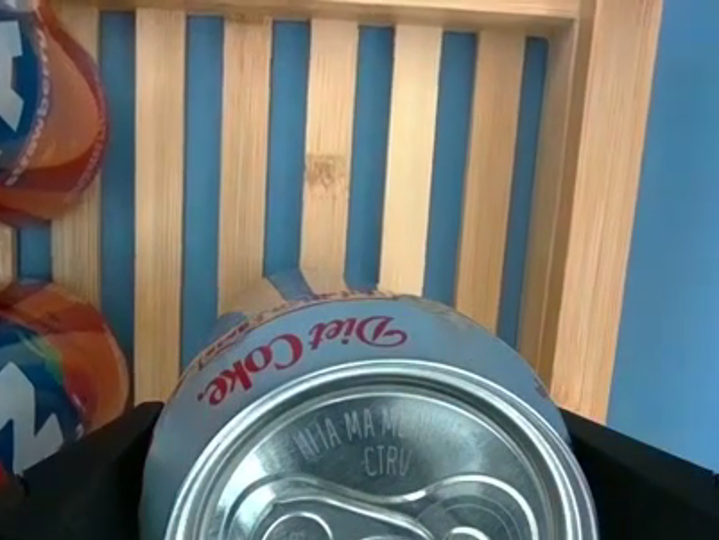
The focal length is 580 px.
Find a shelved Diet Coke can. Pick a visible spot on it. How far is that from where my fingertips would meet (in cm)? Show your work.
Where the fingertips would meet: at (347, 429), depth ≈ 11.0 cm
Shelved Diet Coke can: at (370, 513), depth ≈ 7.7 cm
Ahead = object depth - fingertip depth = 7.7 - 11.0 = -3.3 cm
Right of the fingertips ≈ 0.0 cm
Down from the fingertips ≈ 0.5 cm
Total distance = √(ahead² + right² + down²) = √((-3.3)² + 0.0² + 0.5²) = 3.3 cm
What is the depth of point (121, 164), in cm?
18.4
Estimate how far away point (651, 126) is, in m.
0.198
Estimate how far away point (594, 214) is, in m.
0.174
